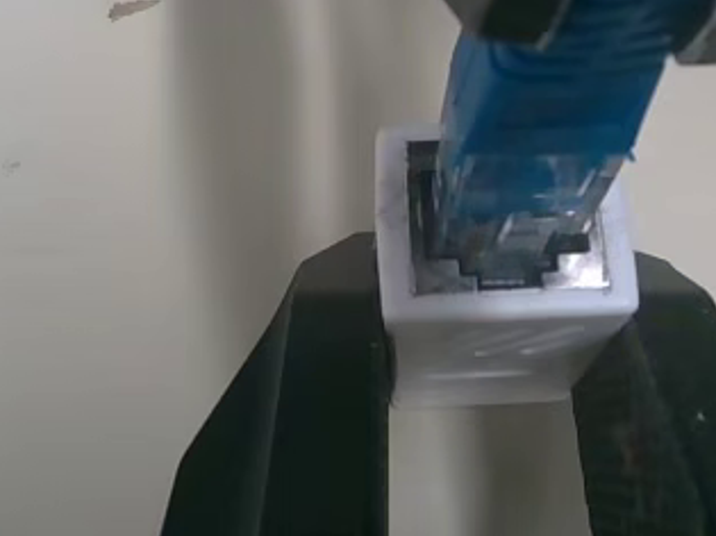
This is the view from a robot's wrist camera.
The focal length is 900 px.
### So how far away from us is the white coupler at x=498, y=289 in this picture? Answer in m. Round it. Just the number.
0.07

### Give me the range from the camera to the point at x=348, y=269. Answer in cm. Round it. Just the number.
8

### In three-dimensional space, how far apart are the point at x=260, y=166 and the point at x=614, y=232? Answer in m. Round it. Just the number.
0.05

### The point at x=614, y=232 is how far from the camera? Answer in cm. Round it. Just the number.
8

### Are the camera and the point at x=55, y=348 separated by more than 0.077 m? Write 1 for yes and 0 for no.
1

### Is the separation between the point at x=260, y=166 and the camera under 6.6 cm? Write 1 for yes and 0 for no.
0

